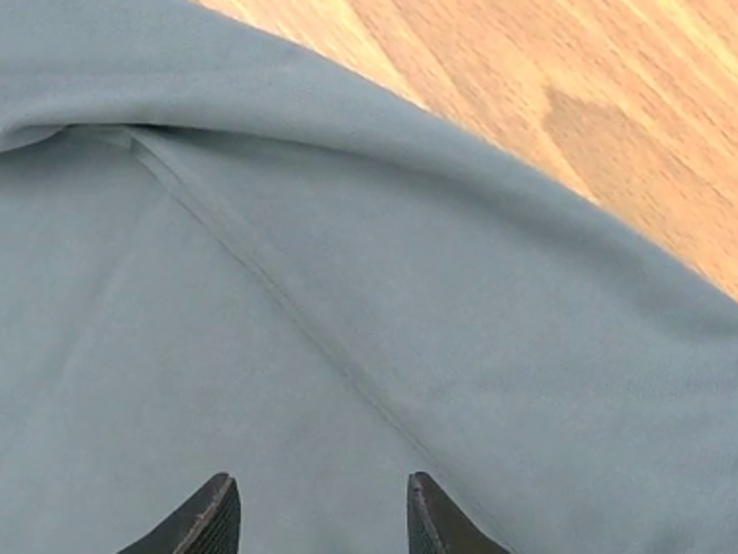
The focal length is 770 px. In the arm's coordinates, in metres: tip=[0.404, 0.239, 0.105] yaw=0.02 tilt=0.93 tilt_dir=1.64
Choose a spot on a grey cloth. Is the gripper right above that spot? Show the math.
Grey cloth: pixel (120, 249)
Where the gripper would land: (348, 469)
Error right in the picture: about -0.073 m
Error up in the picture: about 0.070 m
Picture right, in the arm's axes = (cos(yaw), sin(yaw)) = (cos(0.02), sin(0.02)) = (1.000, 0.020)
Picture up, in the arm's axes = (-sin(yaw), cos(yaw)) = (-0.020, 1.000)
Move = error right * picture right + error up * picture up = -0.073 * (1.000, 0.020) + 0.070 * (-0.020, 1.000) = (-0.074, 0.069) m
New position = tip + move = (0.404, 0.239) + (-0.074, 0.069) = (0.330, 0.308) m
Distance to move = sqrt((-0.074)^2 + 0.069^2) = 0.101 m
Lined up (within 0.02 m)? 0.101 >= 0.02, so no
